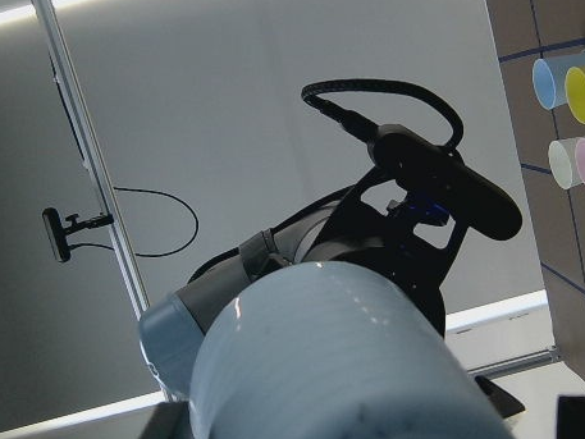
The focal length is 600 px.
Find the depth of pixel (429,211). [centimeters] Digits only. 32.7
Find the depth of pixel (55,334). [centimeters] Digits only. 265.4
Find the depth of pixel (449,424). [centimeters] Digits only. 12.0
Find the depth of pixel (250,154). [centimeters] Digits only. 245.0
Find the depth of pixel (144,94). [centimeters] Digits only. 243.3
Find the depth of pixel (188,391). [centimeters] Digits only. 41.9
